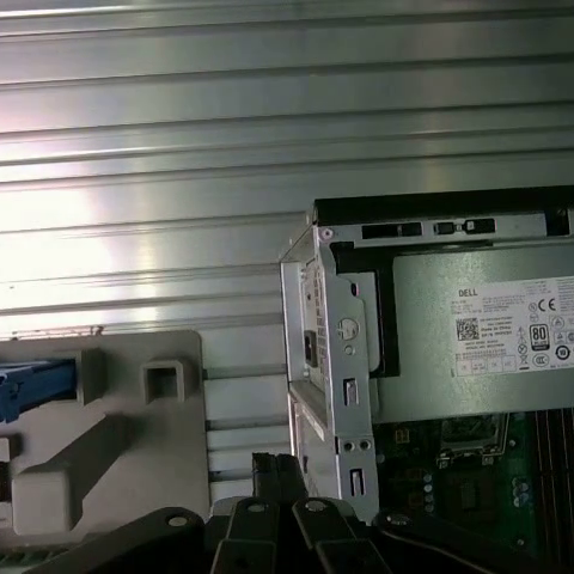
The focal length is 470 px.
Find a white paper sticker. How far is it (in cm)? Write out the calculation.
Pixel: (531, 325)
Opposite edges: (527, 280), (535, 371)
Size in the image = √((535 - 527)² + (371 - 280)²) = 91 px
True size ≈ 4.3 cm
Depth = focal length × true size / size in the image = 470 × 4.3 / 91 = 22.2 cm
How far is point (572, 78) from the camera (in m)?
0.391
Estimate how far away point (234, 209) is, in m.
0.378
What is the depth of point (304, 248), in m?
0.284
